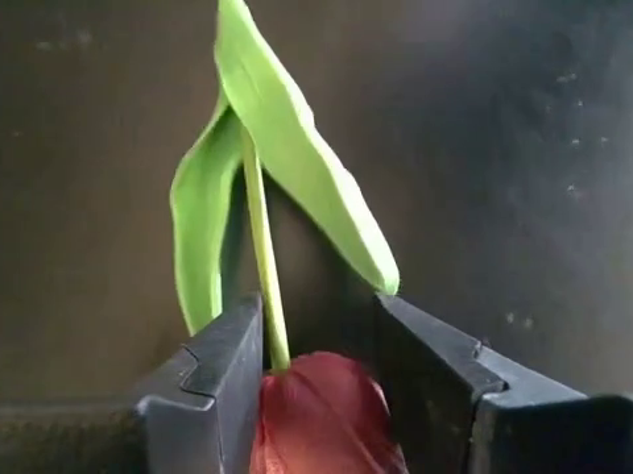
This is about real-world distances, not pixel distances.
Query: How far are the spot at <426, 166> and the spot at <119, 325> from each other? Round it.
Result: ~10 cm
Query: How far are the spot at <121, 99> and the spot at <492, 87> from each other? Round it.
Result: ~11 cm
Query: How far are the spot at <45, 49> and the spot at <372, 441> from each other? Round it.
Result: ~15 cm
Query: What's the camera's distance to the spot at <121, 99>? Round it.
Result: ~13 cm
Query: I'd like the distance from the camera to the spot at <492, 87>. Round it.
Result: ~13 cm
